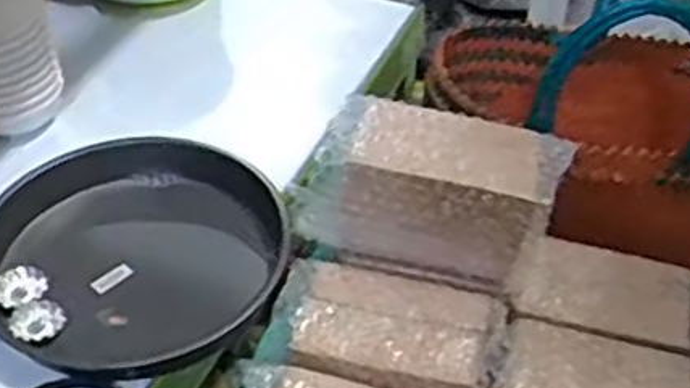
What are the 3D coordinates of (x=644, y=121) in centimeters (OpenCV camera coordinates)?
(33.2, -8.0, 105.8)

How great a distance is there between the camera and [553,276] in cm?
72.6

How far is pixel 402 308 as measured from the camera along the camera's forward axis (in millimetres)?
670

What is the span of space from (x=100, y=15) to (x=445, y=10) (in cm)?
144.8

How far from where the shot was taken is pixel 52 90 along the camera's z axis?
2.525 ft

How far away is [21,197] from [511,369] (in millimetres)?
375

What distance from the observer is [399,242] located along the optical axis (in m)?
0.687

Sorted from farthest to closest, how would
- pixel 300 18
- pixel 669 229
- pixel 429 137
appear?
pixel 300 18, pixel 669 229, pixel 429 137

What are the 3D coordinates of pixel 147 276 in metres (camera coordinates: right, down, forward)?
(-0.140, 0.058, 0.668)

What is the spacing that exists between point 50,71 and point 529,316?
424 mm

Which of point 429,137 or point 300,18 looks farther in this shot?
point 300,18

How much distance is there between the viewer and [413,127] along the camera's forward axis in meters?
0.685

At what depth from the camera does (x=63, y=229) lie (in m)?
0.693

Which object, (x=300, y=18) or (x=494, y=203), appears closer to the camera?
(x=494, y=203)

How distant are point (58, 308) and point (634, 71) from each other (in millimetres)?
647

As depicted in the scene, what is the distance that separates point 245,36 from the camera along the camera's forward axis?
3.068 feet

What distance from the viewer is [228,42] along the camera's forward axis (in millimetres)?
933

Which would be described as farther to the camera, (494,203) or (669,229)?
(669,229)

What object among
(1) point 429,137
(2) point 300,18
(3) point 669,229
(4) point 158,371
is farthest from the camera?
(2) point 300,18

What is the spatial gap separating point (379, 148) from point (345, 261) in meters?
0.095

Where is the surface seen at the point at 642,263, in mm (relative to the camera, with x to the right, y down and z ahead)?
(234, 55, 745)

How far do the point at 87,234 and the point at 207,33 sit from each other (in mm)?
309

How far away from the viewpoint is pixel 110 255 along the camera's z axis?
679 millimetres
